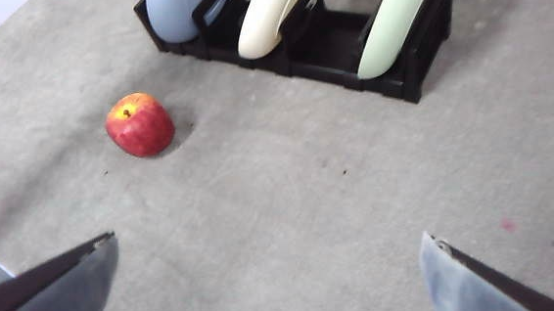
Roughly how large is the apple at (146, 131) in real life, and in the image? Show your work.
Real span ≈ 7.6 cm
Opposite edges: (117, 102), (163, 149)
Span in pixels = √((163 − 117)² + (149 − 102)²) = 66 px
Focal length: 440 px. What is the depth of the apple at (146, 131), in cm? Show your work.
Depth = focal length × real span ÷ span in pixels = 440 × 7.6 ÷ 66 = 50.7 cm
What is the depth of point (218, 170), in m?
0.51
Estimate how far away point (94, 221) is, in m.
0.51
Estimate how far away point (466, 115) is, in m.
0.47
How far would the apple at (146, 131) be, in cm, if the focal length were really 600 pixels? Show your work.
Depth = focal length × real span ÷ span in pixels = 600 × 7.6 ÷ 66 = 69.1 cm
